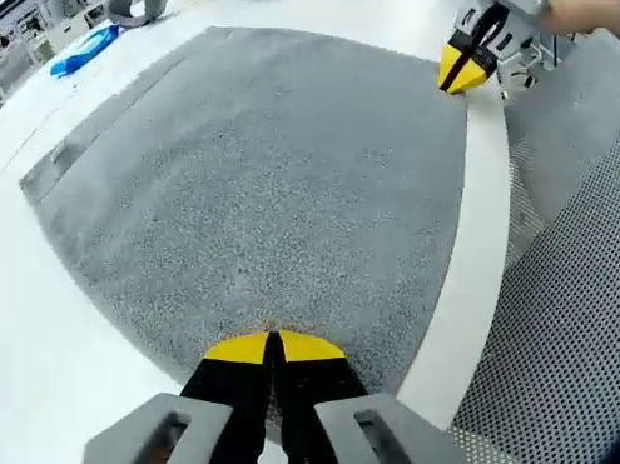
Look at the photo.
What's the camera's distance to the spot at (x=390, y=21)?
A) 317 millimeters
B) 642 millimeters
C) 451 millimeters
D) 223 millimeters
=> A
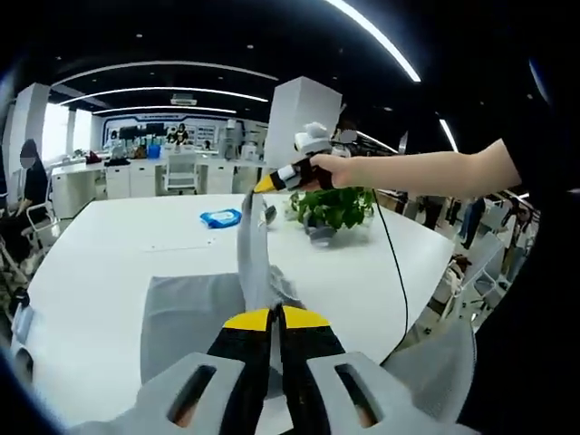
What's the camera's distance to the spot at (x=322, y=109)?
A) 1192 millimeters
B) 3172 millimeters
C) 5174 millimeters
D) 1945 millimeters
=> B
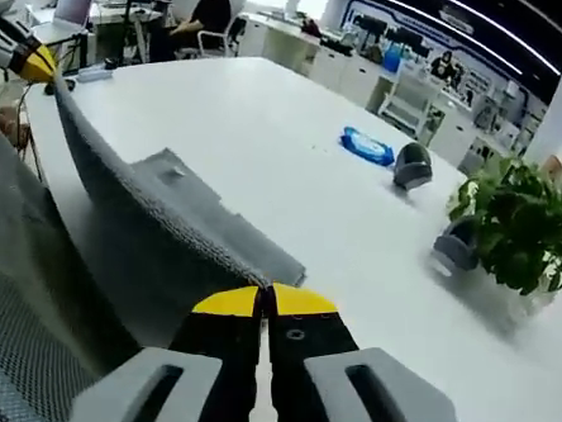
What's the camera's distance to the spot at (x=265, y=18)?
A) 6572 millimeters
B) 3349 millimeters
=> B
